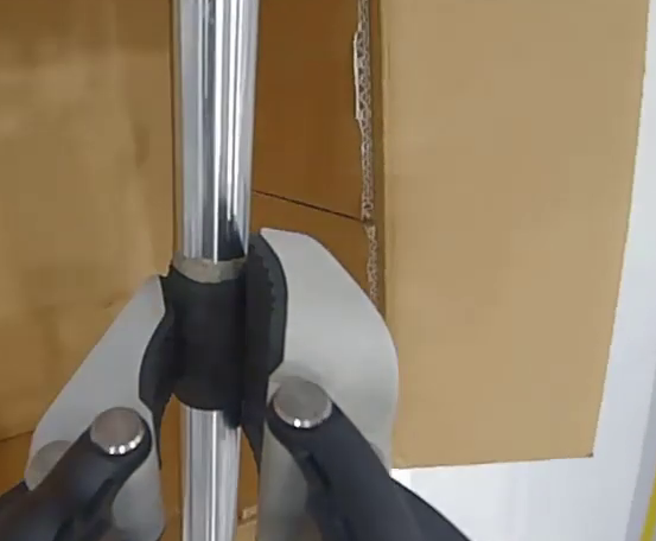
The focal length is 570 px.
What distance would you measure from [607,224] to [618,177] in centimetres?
2.4

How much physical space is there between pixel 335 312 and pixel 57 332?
0.323 meters

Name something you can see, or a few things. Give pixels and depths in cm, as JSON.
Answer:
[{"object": "shiny metal rod", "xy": [216, 39], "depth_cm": 10.2}]

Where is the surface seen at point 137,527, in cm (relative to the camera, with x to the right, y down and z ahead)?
(-3.0, 4.1, 8.6)

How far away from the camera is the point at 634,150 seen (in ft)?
0.969

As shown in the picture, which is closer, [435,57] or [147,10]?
[435,57]

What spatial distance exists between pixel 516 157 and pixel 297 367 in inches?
8.73

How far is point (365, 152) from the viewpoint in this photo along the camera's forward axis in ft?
0.944

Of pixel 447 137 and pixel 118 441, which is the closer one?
pixel 118 441

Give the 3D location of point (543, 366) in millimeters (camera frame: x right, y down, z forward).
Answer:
(114, 54, 329)

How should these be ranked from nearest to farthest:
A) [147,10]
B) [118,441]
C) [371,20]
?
[118,441], [371,20], [147,10]

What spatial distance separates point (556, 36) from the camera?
27.0 cm

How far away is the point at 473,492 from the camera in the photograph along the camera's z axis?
181.0 cm

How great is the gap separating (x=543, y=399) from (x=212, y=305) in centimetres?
26.8

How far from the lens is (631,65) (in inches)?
11.06

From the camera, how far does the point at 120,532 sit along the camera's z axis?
0.083 m

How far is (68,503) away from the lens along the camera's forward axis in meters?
0.073

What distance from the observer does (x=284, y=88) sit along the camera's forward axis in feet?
1.107
